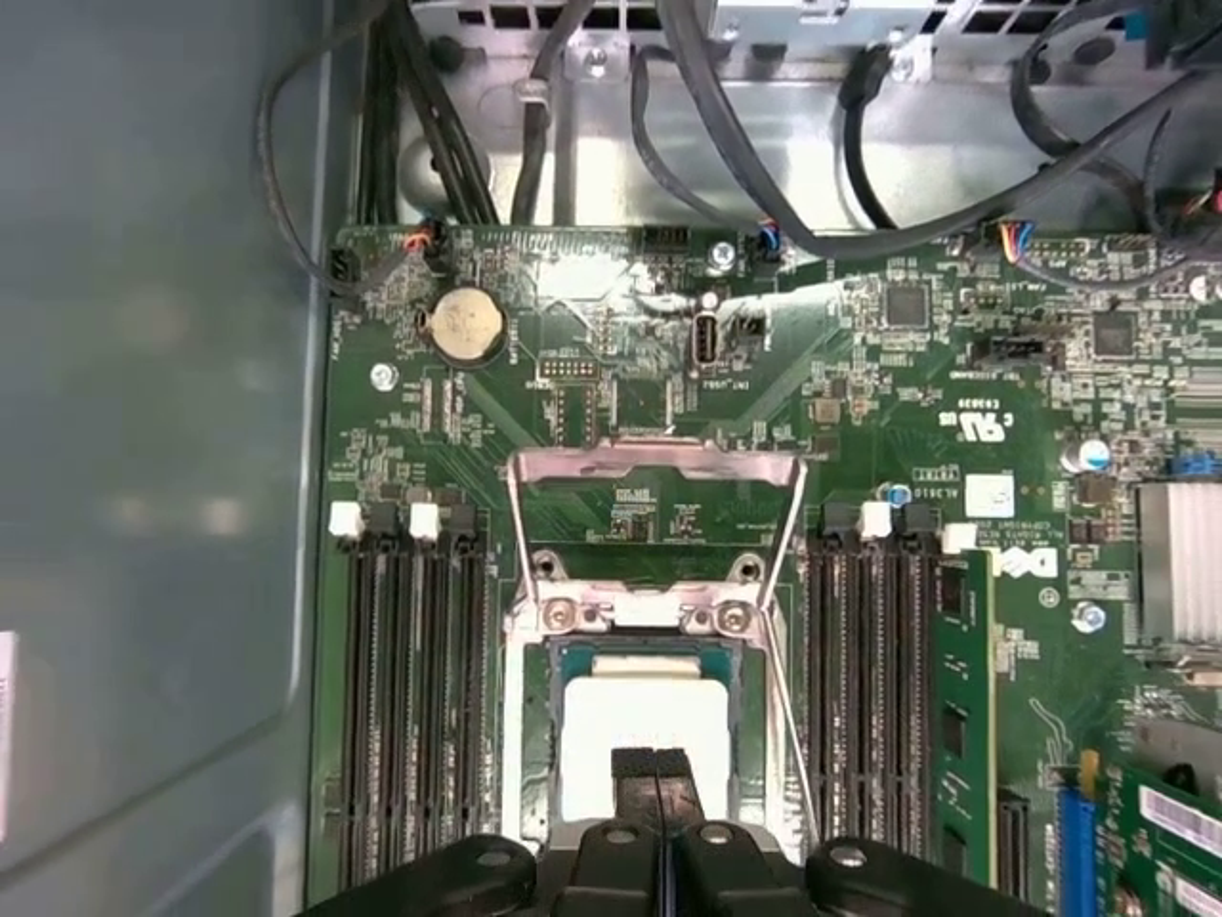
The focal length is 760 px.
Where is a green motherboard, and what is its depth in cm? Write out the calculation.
Position in the image: (892, 453)
Edge pixels: (322, 561), (1139, 574)
Size in the image = √((1139 − 322)² + (574 − 561)²) = 817 px
Actual size ≈ 22.4 cm
Depth = focal length × actual size ÷ size in the image = 760 × 22.4 ÷ 817 = 20.8 cm
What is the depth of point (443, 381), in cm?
21.3
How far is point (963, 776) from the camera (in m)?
0.182
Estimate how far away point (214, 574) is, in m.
0.161
